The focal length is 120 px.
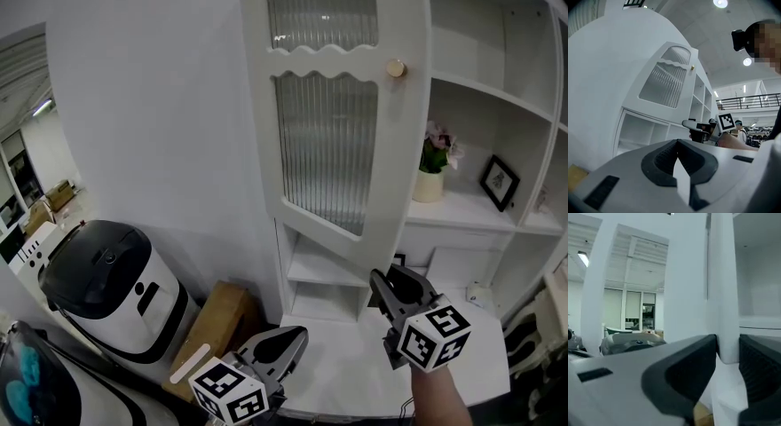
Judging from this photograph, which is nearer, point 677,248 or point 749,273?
point 749,273

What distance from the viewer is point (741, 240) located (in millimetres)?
354

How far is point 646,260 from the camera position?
9.115ft

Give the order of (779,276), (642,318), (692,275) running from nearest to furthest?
(779,276), (692,275), (642,318)

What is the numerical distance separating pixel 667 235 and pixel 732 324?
1976 mm

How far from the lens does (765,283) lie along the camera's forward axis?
37.4 cm

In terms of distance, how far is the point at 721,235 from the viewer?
0.089 meters

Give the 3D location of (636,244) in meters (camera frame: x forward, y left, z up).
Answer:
(2.137, 0.823, 1.299)

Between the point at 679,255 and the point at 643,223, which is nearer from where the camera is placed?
the point at 679,255

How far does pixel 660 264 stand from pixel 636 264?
25.24 inches

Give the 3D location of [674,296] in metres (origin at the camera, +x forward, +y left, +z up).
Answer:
(1.356, 0.006, 0.245)

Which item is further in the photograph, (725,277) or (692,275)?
(692,275)

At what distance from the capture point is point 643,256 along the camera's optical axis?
2.618m

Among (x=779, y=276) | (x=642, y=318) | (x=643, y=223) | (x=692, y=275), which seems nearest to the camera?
(x=779, y=276)

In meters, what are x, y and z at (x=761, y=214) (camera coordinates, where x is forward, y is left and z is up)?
(0.190, -0.222, 0.288)

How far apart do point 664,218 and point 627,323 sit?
17.764ft

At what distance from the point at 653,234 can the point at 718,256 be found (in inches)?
74.67

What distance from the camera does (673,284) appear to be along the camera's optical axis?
138.8 cm

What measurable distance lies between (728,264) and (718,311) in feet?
0.141

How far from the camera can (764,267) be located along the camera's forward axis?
0.362 m

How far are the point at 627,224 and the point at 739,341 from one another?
1957 millimetres

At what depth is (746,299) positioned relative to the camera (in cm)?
43.8

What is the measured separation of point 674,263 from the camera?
1.403 meters
